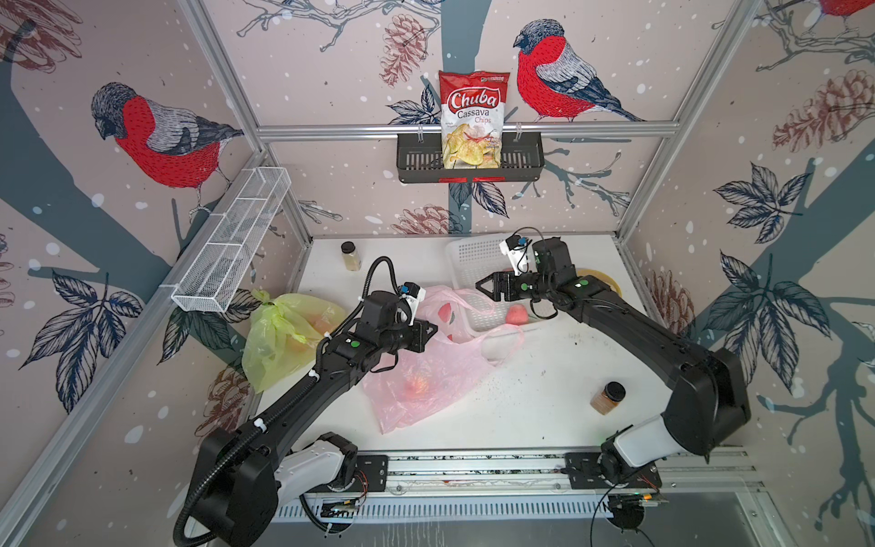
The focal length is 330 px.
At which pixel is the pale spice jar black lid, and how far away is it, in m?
(348, 247), 1.068 m
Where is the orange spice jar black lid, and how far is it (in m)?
(615, 392), 0.757 m
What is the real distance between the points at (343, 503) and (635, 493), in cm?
64.2
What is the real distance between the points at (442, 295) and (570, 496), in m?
0.533
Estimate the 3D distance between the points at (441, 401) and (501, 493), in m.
0.229
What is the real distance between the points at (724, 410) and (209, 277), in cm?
95.1
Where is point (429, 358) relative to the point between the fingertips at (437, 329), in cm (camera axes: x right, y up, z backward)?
-1.9, -7.6, -2.0
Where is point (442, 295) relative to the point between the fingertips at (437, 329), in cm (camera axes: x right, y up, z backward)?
1.1, 7.8, -6.5
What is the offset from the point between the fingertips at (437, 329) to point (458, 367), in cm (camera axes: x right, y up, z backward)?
5.3, -9.7, -1.8
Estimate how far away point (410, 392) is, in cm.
80.7
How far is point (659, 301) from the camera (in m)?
1.074
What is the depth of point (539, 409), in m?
0.845
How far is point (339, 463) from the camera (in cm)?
63.0
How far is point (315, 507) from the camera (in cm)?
71.4
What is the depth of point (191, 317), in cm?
73.3
